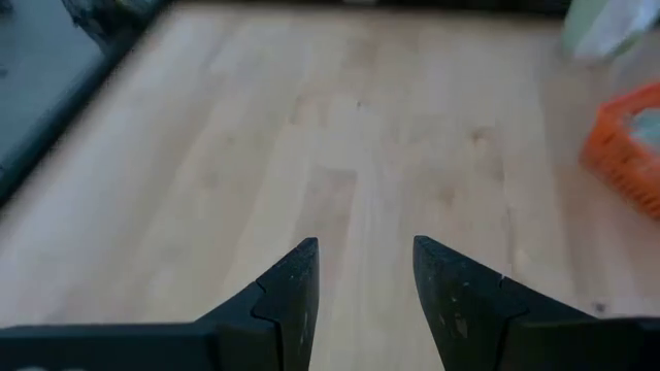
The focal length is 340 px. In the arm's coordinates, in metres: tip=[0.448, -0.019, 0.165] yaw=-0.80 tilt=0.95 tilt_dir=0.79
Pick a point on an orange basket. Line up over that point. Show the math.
Orange basket: at (624, 161)
Spot straight below the gripper: (354, 341)
Offset right in the picture ≈ 0.235 m
Offset up in the picture ≈ 0.133 m
Picture right, in the arm's axes = (cos(yaw), sin(yaw)) = (cos(-0.80), sin(-0.80)) = (0.697, -0.717)
Picture up, in the arm's axes = (-sin(yaw), cos(yaw)) = (0.717, 0.697)
Move = offset right * picture right + offset up * picture up = 0.235 * (0.697, -0.717) + 0.133 * (0.717, 0.697) = (0.259, -0.076) m
New position = tip + move = (0.448, -0.019) + (0.259, -0.076) = (0.707, -0.095) m
Distance to move = sqrt(0.259^2 + (-0.076)^2) = 0.270 m
Lined up to begin with (within 0.02 m)? 0.270 >= 0.02, so no
